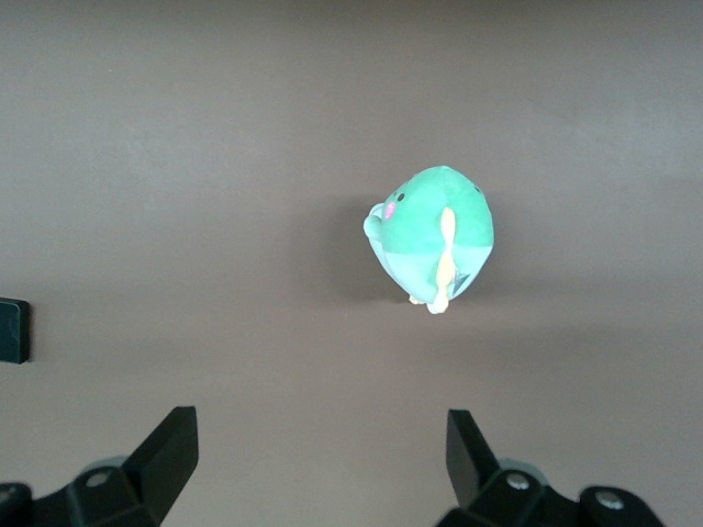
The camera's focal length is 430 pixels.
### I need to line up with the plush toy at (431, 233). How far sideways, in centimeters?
right: 7.8 cm

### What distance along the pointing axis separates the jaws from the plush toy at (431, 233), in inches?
8.1 in

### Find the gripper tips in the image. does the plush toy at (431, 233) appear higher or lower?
higher

